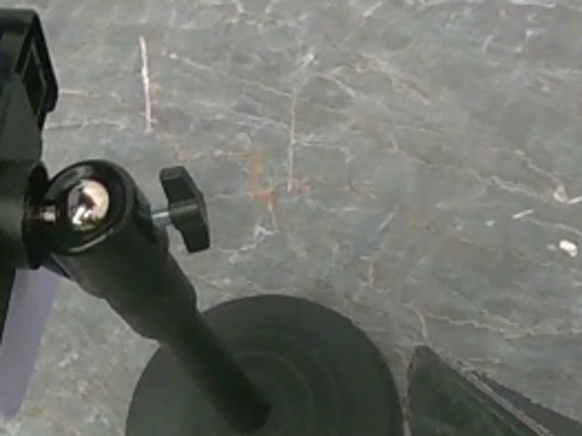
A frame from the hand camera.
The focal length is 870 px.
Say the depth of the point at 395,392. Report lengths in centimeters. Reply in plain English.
Estimated at 34 cm.
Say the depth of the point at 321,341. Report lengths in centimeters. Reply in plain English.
Estimated at 35 cm.
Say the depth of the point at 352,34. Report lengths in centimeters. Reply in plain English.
Estimated at 45 cm.
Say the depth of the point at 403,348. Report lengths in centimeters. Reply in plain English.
Estimated at 36 cm.
